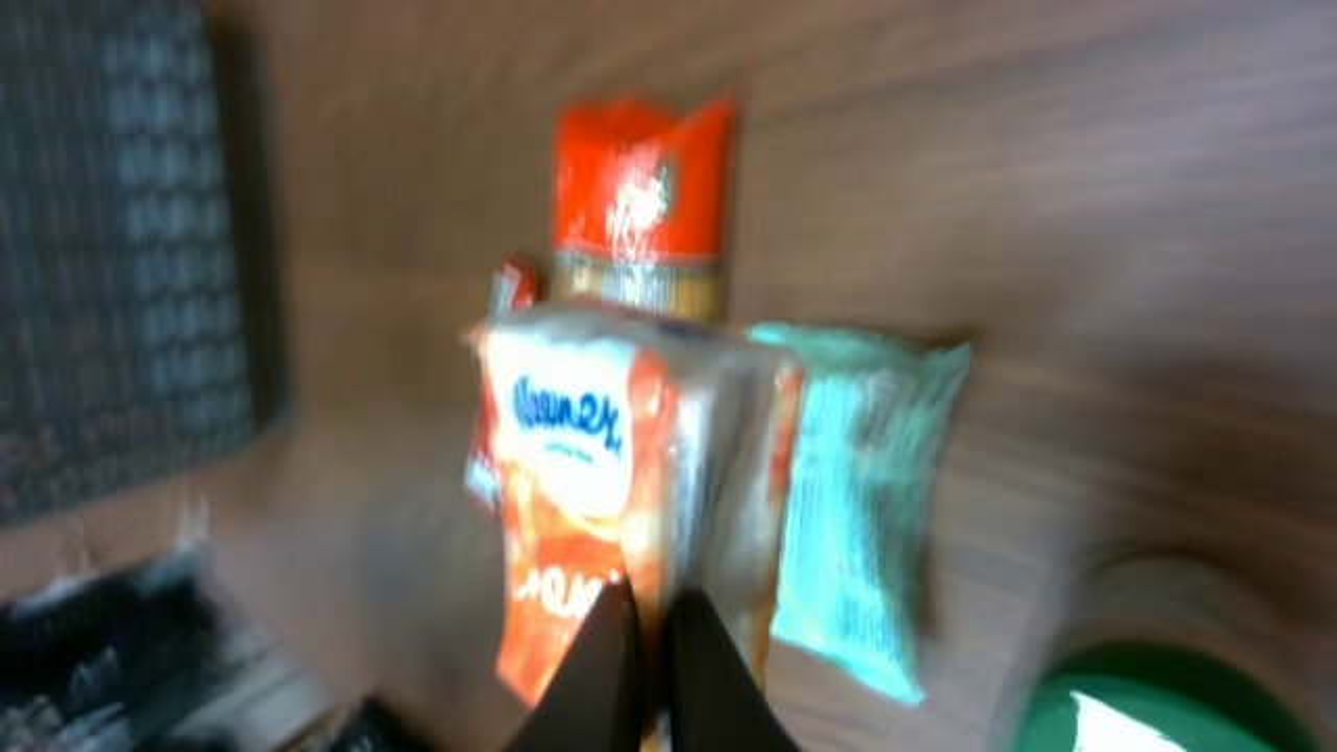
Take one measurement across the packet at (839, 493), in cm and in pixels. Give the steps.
Real size ≈ 12.3 cm
Edges: (817, 654), (861, 334)
Size in pixels = sqrt((861 - 817)^2 + (654 - 334)^2) = 323 px
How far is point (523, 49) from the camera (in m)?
0.344
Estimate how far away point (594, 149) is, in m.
0.281
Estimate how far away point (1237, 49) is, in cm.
18.0
